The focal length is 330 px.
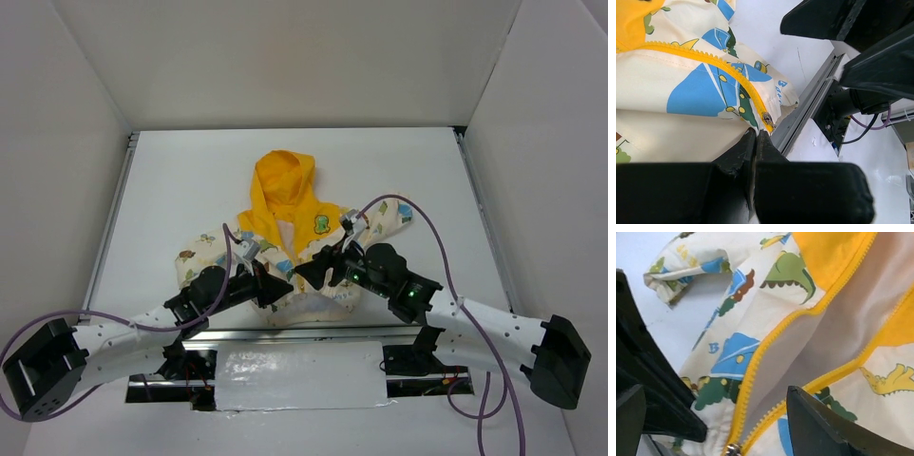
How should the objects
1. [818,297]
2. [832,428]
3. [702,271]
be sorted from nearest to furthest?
[832,428] < [818,297] < [702,271]

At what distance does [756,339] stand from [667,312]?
0.274 meters

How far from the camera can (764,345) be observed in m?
0.209

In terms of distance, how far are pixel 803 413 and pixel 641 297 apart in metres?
0.438

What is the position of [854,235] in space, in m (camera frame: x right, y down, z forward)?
(0.067, -0.081, 0.254)

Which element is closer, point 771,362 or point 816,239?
point 771,362

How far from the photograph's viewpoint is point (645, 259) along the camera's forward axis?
0.528 m

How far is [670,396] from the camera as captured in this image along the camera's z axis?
20.2 centimetres

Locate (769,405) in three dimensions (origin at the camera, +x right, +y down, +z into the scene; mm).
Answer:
(2, 42, 225)

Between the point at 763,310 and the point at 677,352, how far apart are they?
0.215 meters

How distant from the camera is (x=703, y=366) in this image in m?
0.251

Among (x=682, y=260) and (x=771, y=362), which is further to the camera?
(x=682, y=260)

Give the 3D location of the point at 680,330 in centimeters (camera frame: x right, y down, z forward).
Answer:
(-11.4, -1.8, 42.6)

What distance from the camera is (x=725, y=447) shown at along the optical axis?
8.12 inches

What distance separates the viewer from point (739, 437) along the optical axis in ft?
0.673

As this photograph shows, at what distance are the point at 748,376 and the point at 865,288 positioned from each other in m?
0.159

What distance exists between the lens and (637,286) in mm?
509

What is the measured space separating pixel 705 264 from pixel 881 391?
0.834 ft

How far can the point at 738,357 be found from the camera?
0.687ft

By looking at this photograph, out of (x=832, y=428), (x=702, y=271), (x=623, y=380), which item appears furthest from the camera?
(x=702, y=271)

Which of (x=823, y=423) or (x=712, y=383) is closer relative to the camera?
(x=823, y=423)

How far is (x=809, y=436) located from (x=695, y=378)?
0.155 meters

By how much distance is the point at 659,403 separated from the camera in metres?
0.202
